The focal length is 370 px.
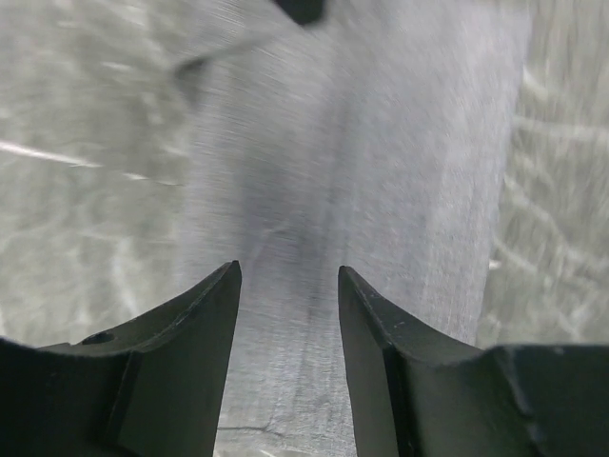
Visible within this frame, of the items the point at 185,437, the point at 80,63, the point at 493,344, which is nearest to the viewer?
the point at 185,437

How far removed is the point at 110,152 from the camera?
195 mm

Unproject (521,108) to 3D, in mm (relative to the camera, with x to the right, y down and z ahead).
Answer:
(120, -68, 203)

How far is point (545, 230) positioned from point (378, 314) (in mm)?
166

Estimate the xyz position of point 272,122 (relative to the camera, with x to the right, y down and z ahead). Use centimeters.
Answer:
(-1.6, -5.7, 19.6)

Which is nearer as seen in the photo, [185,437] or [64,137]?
[185,437]

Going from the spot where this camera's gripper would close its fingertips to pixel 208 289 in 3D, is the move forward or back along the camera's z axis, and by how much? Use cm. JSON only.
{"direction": "back", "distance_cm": 3.7}

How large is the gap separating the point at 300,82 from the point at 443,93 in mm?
78

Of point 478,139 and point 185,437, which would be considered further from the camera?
point 478,139

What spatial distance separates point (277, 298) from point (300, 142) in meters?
0.084

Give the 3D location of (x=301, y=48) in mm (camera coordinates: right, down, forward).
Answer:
(-1, -96, 195)

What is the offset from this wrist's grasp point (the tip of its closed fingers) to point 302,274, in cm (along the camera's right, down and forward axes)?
(0.5, 0.6, 5.1)

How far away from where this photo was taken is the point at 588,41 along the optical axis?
0.202 m

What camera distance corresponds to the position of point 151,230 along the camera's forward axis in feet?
0.651

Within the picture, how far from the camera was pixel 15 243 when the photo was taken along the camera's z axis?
7.72 inches

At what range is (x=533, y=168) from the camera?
20.6cm

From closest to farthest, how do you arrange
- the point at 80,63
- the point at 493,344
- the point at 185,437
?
the point at 185,437, the point at 80,63, the point at 493,344

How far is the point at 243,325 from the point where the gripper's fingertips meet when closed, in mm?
68

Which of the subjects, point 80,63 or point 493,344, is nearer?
point 80,63

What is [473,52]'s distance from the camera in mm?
199

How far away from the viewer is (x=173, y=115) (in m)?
0.195

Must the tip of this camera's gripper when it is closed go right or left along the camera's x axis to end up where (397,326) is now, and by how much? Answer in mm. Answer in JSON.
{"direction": "right", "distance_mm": 28}

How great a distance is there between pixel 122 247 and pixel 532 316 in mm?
233

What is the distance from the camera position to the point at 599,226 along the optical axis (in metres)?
0.210

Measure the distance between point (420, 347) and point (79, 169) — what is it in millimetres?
195

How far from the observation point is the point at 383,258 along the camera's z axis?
203mm

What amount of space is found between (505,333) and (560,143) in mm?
111
